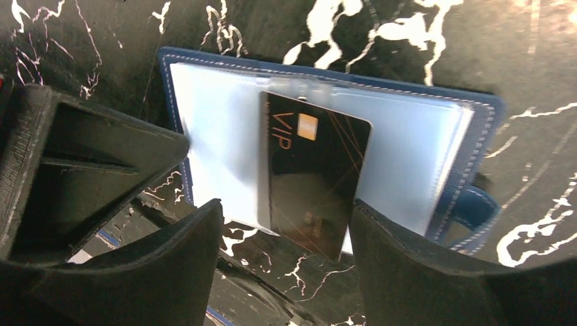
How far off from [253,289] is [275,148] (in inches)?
5.95

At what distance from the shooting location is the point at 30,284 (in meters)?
0.042

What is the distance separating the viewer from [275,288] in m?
0.229

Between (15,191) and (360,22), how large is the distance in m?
0.133

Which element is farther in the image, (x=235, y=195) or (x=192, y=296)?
(x=235, y=195)

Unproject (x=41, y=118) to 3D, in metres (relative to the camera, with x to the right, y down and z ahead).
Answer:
(-0.078, -0.015, 0.092)

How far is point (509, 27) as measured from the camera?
101mm

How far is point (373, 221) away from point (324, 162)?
0.043 m

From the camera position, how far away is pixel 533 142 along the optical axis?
116 mm

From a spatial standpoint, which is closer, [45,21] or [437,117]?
[437,117]

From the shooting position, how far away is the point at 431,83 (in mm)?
118

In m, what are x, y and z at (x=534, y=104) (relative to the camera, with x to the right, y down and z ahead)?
(0.092, -0.023, 0.109)

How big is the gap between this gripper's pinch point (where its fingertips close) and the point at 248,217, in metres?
0.044

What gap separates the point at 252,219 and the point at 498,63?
0.143 meters

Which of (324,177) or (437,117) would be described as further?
(324,177)

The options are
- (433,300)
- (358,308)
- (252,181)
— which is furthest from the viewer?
(358,308)

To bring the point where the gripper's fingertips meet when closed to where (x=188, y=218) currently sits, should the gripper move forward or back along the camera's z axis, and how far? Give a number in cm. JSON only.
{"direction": "back", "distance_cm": 3.6}

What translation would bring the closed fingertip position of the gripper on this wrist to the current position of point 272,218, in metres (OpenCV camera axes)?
(-0.008, 0.012, 0.025)

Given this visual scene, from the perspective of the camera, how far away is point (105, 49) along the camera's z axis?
167 millimetres

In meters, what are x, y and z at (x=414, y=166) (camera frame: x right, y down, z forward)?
(0.056, 0.000, 0.132)

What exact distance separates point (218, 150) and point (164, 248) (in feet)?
0.294

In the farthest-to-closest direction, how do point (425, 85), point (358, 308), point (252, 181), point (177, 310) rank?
point (358, 308) > point (252, 181) > point (425, 85) > point (177, 310)

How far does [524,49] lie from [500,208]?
69 mm

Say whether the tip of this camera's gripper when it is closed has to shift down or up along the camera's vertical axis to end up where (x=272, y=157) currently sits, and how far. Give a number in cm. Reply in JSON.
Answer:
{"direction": "up", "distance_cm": 2.4}

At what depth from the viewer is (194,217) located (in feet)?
0.371

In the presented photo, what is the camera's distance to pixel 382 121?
12.7 centimetres

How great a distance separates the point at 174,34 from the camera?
147 millimetres
